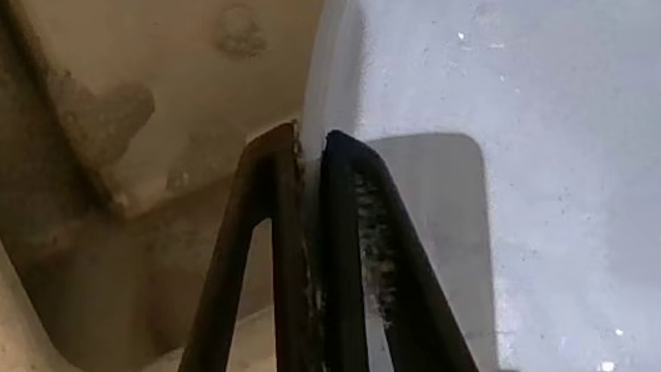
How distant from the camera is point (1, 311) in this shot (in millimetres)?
136

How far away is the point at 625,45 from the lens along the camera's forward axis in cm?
15.6

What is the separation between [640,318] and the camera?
169 millimetres

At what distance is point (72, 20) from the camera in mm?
322

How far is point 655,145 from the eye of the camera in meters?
0.163

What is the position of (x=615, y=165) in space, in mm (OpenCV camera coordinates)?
(53, -4, 161)

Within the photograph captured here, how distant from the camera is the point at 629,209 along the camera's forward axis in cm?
16.4

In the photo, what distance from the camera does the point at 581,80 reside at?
0.155 m

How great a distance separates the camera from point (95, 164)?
1.083ft

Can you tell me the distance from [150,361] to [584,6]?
0.104 m

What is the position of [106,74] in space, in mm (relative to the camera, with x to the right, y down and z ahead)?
(-93, -46, 327)

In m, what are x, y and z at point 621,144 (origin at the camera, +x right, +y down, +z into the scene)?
(0.054, -0.008, 0.161)

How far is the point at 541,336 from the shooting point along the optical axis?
162 millimetres
